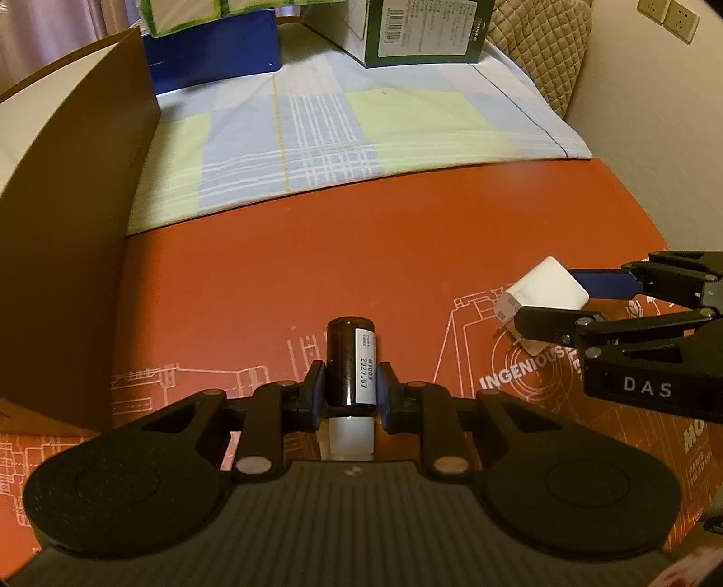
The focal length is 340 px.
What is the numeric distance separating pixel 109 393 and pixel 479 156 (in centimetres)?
34.3

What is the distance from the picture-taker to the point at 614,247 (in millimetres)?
239

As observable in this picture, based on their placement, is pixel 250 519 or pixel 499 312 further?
pixel 499 312

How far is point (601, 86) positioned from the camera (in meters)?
0.584

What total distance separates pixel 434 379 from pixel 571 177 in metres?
0.271

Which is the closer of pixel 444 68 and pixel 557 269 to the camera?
pixel 557 269

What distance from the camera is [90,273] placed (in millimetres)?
158

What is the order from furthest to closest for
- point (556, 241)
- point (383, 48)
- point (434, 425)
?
1. point (383, 48)
2. point (556, 241)
3. point (434, 425)

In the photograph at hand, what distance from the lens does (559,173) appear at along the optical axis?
287 millimetres

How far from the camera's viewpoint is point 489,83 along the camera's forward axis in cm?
37.7

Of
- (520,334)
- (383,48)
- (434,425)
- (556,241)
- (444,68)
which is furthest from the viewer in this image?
(444,68)

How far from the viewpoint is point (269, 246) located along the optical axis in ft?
0.715

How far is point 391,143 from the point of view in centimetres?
27.7

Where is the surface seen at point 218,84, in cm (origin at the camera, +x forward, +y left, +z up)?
(33.6, 16.5, 24.9)

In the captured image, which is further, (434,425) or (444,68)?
(444,68)

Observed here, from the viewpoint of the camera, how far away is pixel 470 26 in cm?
35.2

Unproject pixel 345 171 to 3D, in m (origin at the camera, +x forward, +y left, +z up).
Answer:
(0.253, 0.006, 0.090)

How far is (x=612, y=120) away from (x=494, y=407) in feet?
3.087

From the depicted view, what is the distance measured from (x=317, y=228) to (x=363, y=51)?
287mm

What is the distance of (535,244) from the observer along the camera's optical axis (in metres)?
0.233

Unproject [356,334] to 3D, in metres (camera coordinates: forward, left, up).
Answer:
(0.154, -0.001, -0.022)

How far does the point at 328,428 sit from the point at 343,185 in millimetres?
181

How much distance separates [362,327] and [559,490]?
11.8 centimetres
